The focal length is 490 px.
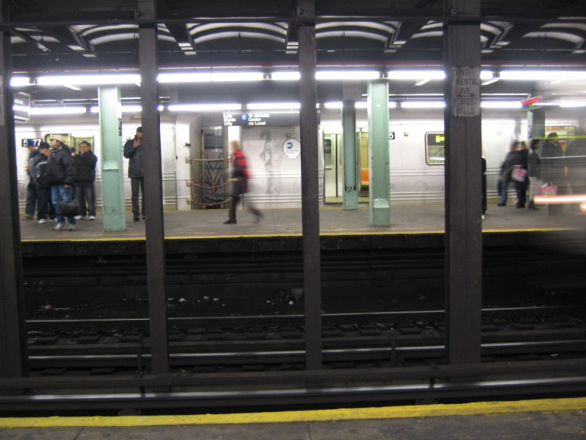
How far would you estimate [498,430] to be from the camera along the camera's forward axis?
299 centimetres

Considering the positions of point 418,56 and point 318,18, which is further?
point 418,56

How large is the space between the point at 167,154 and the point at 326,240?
6233 mm

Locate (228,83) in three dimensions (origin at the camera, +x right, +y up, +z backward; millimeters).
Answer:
(-1616, 3427, -12311)

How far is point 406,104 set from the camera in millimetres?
12964

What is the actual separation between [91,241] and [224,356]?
4.09m

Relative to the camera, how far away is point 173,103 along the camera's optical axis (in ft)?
40.3

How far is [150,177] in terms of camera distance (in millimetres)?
3455

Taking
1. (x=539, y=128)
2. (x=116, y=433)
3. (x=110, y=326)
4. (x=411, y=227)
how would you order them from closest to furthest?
(x=116, y=433) < (x=110, y=326) < (x=539, y=128) < (x=411, y=227)

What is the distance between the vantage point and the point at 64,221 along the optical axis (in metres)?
10.3

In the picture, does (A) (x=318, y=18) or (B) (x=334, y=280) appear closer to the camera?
(A) (x=318, y=18)

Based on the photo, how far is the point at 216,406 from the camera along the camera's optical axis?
357 centimetres

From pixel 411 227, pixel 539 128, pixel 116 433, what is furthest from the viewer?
pixel 411 227

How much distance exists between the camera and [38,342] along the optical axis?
18.4 ft

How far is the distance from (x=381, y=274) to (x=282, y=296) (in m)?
1.68

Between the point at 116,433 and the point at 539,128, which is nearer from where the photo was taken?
the point at 116,433

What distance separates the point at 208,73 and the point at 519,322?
19.2 feet

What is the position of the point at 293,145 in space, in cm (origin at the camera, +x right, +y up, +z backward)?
(2, 192, -1277)

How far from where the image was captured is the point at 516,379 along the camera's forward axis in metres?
3.65

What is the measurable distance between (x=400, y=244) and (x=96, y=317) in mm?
4869

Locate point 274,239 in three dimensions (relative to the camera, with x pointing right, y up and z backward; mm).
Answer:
(-304, -311, -7962)

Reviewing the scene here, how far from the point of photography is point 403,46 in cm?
617

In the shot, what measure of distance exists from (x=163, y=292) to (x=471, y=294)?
7.30ft
